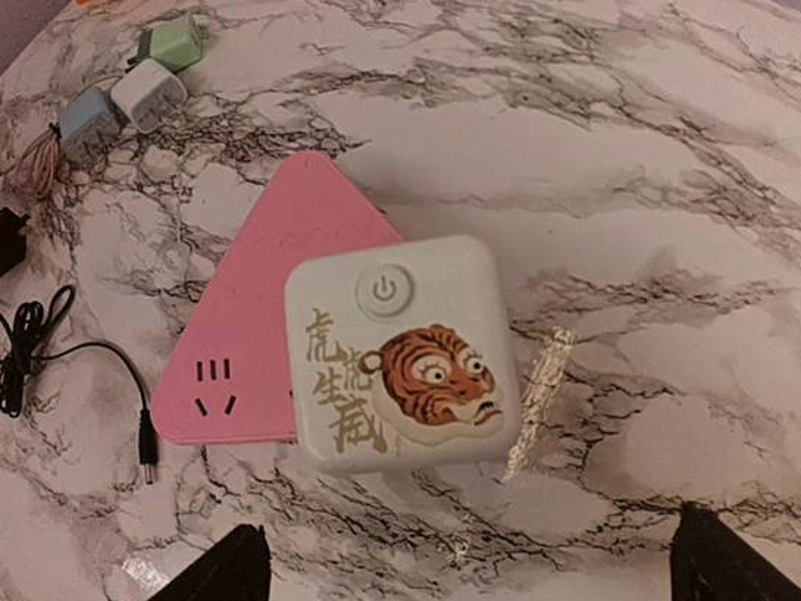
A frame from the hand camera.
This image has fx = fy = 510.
What move in the plane perpendicular to the gripper's axis makes the tool tip face the green charger at pixel (174, 41) head-on? -> Left: 20.1 cm, up: 12.5 cm
Which way should I jog the tool to line it up with the pink power strip at pixel (224, 390), left or right? -> Left
Which way and how far, on each of its three axes, should the hand travel to reach the black plug adapter at pixel (18, 244)? -> Left: 30.2 cm, up: 1.0 cm, forward: 18.6 cm
